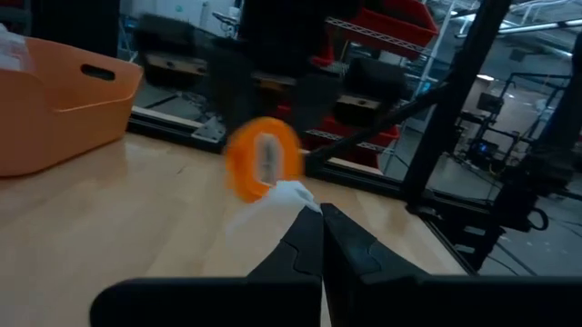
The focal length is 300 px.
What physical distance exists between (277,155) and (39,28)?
13.002 feet

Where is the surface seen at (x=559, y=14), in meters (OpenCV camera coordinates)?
(3.783, -2.155, 4.144)

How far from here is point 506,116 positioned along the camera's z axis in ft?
15.357

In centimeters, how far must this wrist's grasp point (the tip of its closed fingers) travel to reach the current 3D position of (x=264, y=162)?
5.7

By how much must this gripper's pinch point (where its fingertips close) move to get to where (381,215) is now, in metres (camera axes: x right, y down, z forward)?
(0.141, 0.066, 0.392)

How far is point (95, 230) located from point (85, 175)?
118mm

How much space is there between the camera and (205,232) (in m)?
0.324

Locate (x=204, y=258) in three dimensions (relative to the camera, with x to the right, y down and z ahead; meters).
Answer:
(-0.087, 0.090, 0.287)

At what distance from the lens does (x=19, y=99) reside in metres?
0.283

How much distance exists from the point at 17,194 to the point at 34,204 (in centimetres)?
2.6

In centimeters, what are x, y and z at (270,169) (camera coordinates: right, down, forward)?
(-1.2, 0.2, 15.6)

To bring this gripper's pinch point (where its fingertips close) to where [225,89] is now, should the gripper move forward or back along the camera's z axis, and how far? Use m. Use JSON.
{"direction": "forward", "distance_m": 0.076}

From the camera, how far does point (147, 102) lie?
3.152 meters

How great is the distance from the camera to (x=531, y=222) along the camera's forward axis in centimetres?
63.7

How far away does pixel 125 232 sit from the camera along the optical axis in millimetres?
287

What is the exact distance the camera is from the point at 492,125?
15.913 feet

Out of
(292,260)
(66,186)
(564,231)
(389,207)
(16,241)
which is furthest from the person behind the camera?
(564,231)

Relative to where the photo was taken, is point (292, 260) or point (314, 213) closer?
point (292, 260)

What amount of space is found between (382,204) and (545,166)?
1.137ft

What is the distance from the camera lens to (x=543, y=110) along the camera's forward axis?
14.080 feet

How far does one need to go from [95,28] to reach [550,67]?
6.140 m

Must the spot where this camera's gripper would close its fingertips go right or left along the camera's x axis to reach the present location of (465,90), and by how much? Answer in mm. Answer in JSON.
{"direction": "right", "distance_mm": 295}

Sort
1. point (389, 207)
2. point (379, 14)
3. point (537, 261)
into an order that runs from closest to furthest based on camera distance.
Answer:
1. point (389, 207)
2. point (379, 14)
3. point (537, 261)

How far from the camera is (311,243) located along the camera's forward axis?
7.2 cm

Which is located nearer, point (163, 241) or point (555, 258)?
point (163, 241)

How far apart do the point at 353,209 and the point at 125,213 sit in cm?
33.3

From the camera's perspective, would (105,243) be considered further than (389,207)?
No
